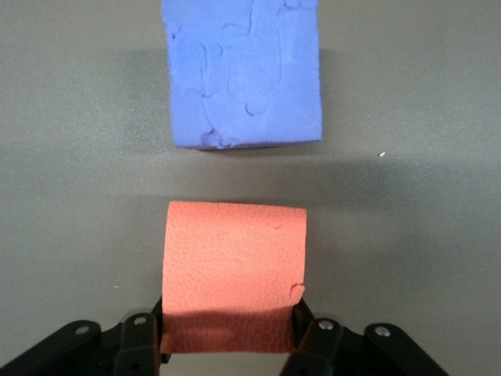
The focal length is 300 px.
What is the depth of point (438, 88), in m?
0.180
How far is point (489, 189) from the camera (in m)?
0.188
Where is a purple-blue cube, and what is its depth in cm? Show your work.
Pixel: (243, 74)
Edge pixels: (169, 75), (318, 69)
Size in the image = √((318 - 169)² + (75 - 69)²) = 149 px
Actual size ≈ 6.1 cm
Depth = focal length × actual size / size in the image = 300 × 6.1 / 149 = 12.3 cm
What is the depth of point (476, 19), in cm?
17.6
